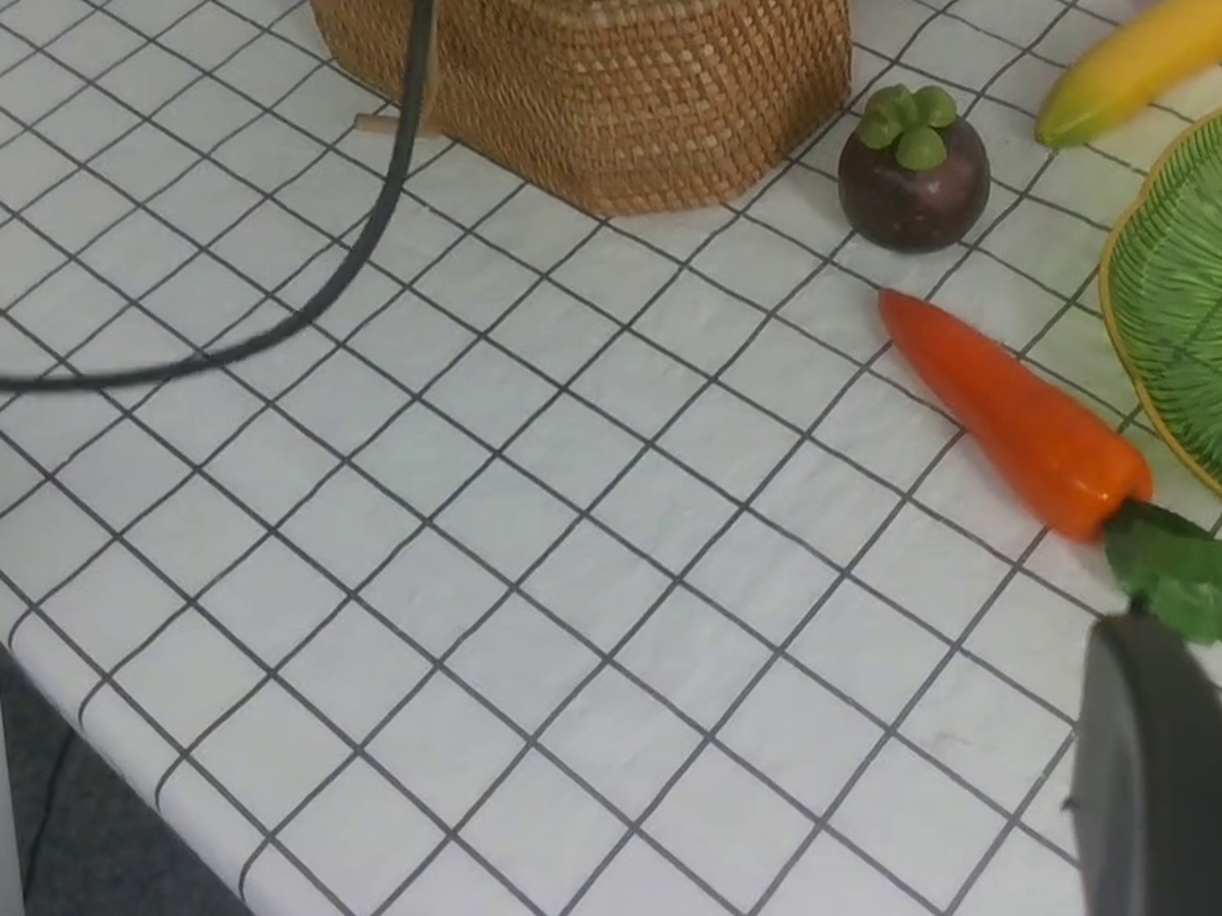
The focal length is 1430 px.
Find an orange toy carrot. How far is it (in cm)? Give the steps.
Location: (1071, 464)
Opposite edges: (1041, 519), (1112, 429)
Span in the image = sqrt((1112 - 1041)^2 + (519 - 429)^2) = 115 px
True span: about 4.1 cm
Depth = focal length * true span / span in the image = 1430 * 4.1 / 115 = 51.0 cm
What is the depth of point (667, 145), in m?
0.61
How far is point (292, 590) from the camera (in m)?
0.55
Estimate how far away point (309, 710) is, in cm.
51.9
